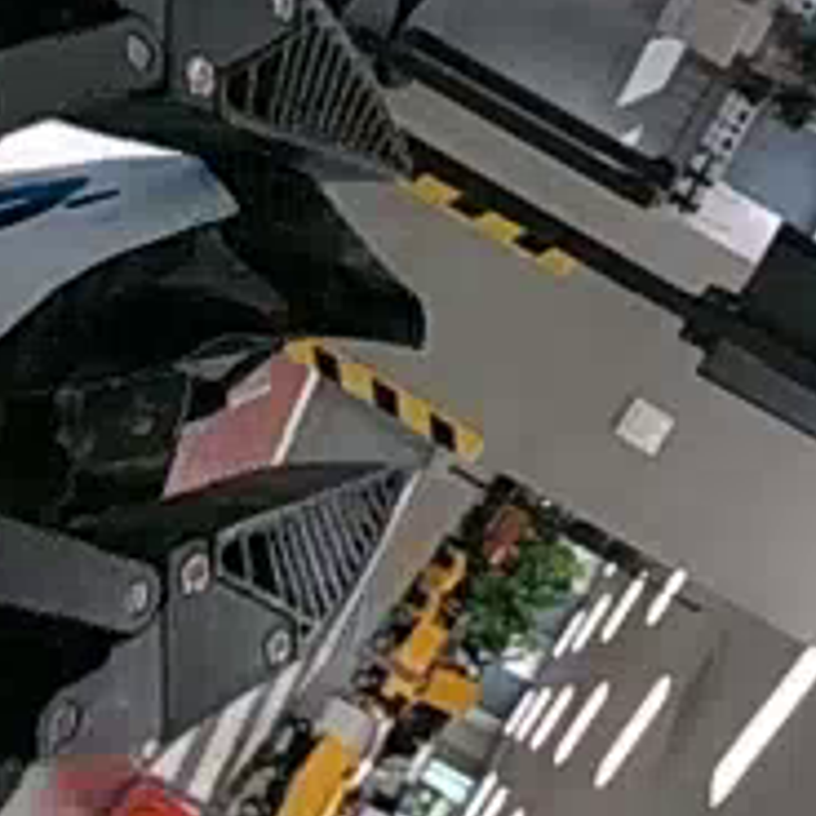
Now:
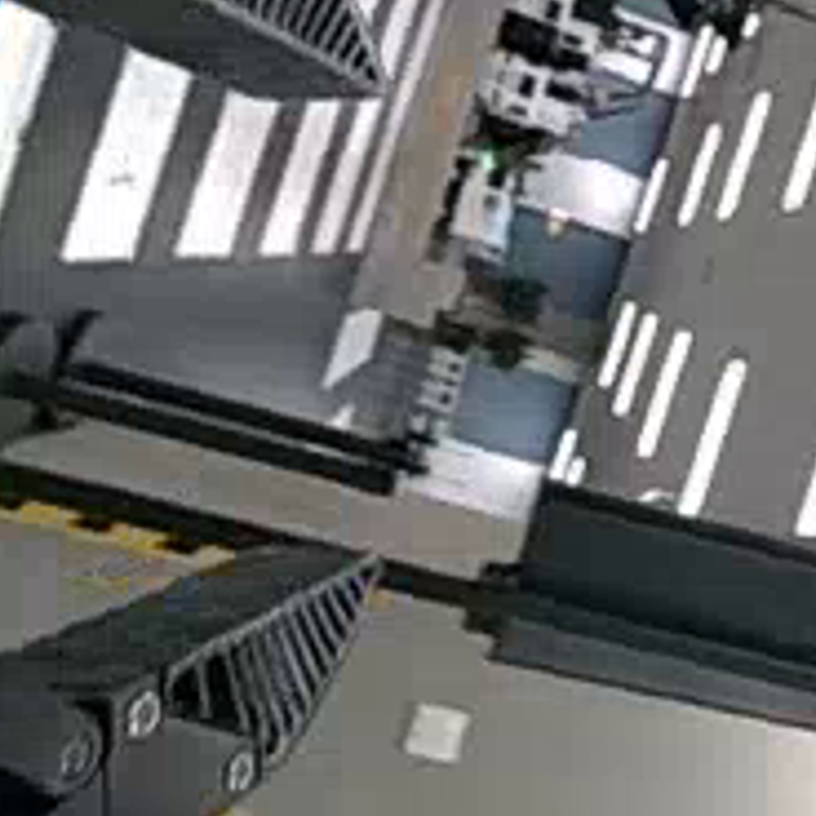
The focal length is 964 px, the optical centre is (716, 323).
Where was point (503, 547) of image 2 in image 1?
[734, 279]
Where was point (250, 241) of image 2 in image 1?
out of view
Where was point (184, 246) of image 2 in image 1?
out of view
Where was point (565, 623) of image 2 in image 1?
[770, 357]
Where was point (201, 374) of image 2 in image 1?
[513, 65]
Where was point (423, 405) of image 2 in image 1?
[706, 145]
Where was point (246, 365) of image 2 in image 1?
[553, 66]
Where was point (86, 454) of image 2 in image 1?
[408, 112]
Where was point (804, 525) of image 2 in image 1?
out of view
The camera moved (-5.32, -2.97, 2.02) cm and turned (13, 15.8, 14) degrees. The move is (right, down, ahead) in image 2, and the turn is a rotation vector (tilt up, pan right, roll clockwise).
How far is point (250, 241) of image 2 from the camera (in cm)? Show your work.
Same point in image 1: out of view, so can't triangulate
Depth by eye ≈ 353.2 cm
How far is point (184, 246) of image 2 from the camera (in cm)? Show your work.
Same point in image 1: out of view, so can't triangulate
Depth by eye ≈ 289.6 cm
